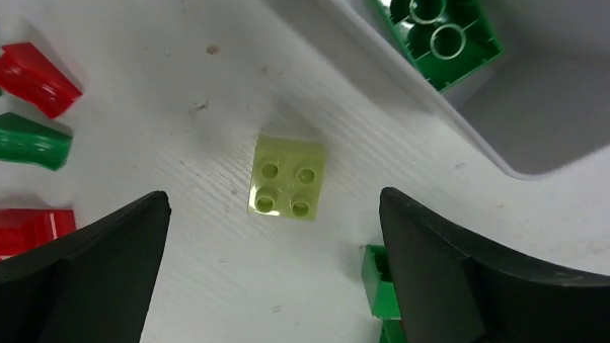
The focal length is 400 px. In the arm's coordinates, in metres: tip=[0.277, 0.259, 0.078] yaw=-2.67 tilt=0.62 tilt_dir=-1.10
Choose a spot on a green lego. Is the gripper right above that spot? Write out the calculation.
Green lego: at (289, 166)
Going straight down, the gripper lands at: (275, 175)
Gap right in the picture: about 0.006 m
Gap up in the picture: about 0.004 m
Picture right, in the arm's axes = (cos(yaw), sin(yaw)) = (cos(-2.67), sin(-2.67)) = (-0.891, -0.454)
Picture up, in the arm's axes = (-sin(yaw), cos(yaw)) = (0.454, -0.891)
Move = gap right * picture right + gap up * picture up = 0.006 * (-0.891, -0.454) + 0.004 * (0.454, -0.891) = (-0.004, -0.006) m
Goal = tip + move = (0.277, 0.259) + (-0.004, -0.006) = (0.273, 0.253) m
Length of the move = sqrt((-0.004)^2 + (-0.006)^2) = 0.007 m
Lined up (within 0.02 m)? 0.007 < 0.02, so yes
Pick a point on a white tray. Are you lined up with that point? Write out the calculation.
White tray: at (534, 108)
Going straight down, the gripper lands at: (275, 175)
Gap right in the picture: about 0.094 m
Gap up in the picture: about 0.033 m
Picture right, in the arm's axes = (cos(yaw), sin(yaw)) = (cos(-2.67), sin(-2.67)) = (-0.891, -0.454)
Picture up, in the arm's axes = (-sin(yaw), cos(yaw)) = (0.454, -0.891)
Move = gap right * picture right + gap up * picture up = 0.094 * (-0.891, -0.454) + 0.033 * (0.454, -0.891) = (-0.069, -0.072) m
Goal = tip + move = (0.277, 0.259) + (-0.069, -0.072) = (0.208, 0.187) m
Length of the move = sqrt((-0.069)^2 + (-0.072)^2) = 0.100 m
Lined up (within 0.02 m)? 0.100 >= 0.02, so no
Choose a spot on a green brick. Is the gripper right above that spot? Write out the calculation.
Green brick: at (377, 275)
Going straight down, the gripper lands at: (275, 175)
Gap right in the picture: about 0.047 m
Gap up in the picture: about -0.050 m
Picture right, in the arm's axes = (cos(yaw), sin(yaw)) = (cos(-2.67), sin(-2.67)) = (-0.891, -0.454)
Picture up, in the arm's axes = (-sin(yaw), cos(yaw)) = (0.454, -0.891)
Move = gap right * picture right + gap up * picture up = 0.047 * (-0.891, -0.454) + (-0.050) * (0.454, -0.891) = (-0.065, 0.023) m
Goal = tip + move = (0.277, 0.259) + (-0.065, 0.023) = (0.212, 0.282) m
Length of the move = sqrt((-0.065)^2 + 0.023^2) = 0.069 m
Lined up (within 0.02 m)? 0.069 >= 0.02, so no
